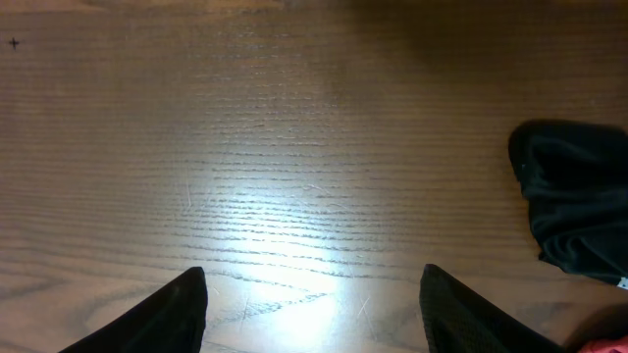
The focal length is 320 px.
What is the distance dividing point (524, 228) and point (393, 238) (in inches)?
3.16

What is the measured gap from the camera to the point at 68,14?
0.179 meters

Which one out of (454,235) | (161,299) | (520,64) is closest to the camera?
(161,299)

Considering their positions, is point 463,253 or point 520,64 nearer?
point 520,64

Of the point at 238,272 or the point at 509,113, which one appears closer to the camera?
the point at 509,113

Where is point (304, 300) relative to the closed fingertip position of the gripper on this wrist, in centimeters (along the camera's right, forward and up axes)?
(-0.4, 12.7, -5.3)

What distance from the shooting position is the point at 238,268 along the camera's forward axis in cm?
21.8

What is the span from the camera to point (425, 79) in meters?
0.176

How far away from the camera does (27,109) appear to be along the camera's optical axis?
0.644 ft

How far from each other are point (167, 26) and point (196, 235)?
12.9 centimetres

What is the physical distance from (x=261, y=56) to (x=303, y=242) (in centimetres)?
11.8

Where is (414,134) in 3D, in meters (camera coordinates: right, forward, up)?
(0.060, 0.185, 0.023)

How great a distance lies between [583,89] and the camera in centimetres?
17.2

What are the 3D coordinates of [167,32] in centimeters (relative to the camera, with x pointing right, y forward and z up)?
(-8.1, 17.9, 8.1)

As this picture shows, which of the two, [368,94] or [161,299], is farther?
[368,94]

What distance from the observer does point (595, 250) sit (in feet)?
0.584

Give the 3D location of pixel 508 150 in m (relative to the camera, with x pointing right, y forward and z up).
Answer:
(0.115, 0.184, 0.014)

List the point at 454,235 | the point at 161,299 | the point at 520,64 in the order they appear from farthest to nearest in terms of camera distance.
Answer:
the point at 454,235 → the point at 520,64 → the point at 161,299

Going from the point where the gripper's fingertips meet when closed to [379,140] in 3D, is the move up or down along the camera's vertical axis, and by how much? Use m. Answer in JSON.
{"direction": "up", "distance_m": 0.055}

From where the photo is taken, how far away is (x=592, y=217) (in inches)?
6.65

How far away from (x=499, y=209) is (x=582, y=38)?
100 mm

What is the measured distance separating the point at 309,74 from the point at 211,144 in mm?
73

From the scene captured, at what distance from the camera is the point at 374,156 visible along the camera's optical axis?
7.49 inches

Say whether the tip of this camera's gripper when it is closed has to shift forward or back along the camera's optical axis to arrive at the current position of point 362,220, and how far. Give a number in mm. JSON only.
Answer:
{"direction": "forward", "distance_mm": 107}

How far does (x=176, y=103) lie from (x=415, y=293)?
0.196m

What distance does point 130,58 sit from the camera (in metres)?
0.184

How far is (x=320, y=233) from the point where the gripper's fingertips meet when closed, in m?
0.112
